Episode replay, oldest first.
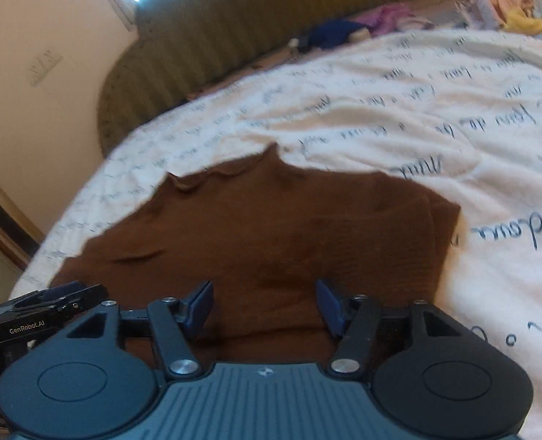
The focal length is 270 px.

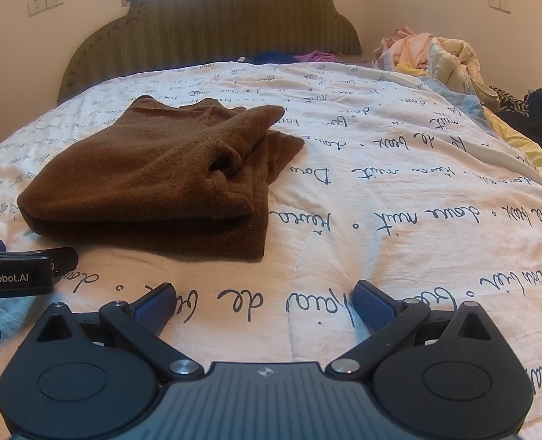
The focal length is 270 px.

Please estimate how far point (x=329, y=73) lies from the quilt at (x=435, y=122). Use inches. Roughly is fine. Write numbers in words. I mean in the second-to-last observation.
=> Eight inches
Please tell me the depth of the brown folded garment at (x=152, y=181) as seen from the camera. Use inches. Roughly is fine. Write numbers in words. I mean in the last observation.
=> Six inches
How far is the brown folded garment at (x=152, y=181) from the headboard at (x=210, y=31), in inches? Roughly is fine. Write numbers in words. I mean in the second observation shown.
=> Fifty-three inches
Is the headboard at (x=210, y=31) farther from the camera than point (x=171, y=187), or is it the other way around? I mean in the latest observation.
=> The headboard at (x=210, y=31)
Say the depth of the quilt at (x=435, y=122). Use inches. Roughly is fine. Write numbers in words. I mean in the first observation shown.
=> Eight inches
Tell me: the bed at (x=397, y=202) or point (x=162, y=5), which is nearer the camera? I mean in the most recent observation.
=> The bed at (x=397, y=202)
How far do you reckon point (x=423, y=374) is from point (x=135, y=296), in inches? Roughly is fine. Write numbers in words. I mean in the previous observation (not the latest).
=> Nine inches
